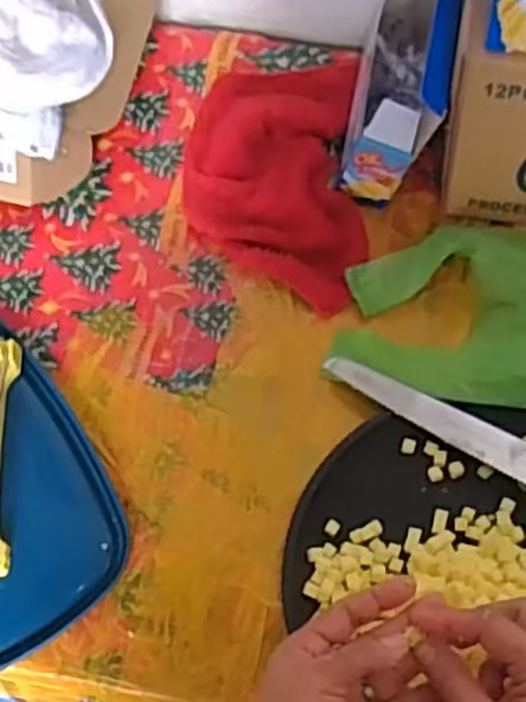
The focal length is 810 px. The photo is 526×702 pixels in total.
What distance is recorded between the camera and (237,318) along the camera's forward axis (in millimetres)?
690

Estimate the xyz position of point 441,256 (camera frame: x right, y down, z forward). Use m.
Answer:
(0.142, -0.068, 0.669)

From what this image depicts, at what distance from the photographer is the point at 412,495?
0.584 m

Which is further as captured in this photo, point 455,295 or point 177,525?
point 455,295

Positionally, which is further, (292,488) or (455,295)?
(455,295)

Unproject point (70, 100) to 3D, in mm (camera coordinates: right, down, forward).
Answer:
(-151, -188, 722)

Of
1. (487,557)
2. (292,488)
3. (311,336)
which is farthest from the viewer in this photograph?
(311,336)

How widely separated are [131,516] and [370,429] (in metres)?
0.190

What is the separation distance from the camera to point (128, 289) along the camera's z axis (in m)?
0.709

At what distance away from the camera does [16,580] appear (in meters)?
0.578

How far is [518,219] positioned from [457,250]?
0.078m

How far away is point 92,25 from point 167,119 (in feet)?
0.305

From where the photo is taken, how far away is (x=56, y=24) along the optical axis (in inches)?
28.38

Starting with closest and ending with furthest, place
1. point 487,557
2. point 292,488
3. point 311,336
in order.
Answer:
point 487,557, point 292,488, point 311,336

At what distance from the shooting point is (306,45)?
84.7cm

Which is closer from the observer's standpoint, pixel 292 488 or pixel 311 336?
pixel 292 488

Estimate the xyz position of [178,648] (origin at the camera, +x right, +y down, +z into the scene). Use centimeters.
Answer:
(-6.0, 20.8, 54.4)

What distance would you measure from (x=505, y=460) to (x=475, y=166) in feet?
0.781

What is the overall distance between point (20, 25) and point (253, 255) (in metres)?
0.242

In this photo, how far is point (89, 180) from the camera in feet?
2.538

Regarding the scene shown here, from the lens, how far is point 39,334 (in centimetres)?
69.2

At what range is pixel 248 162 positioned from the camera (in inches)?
28.98

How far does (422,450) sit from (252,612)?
0.174m
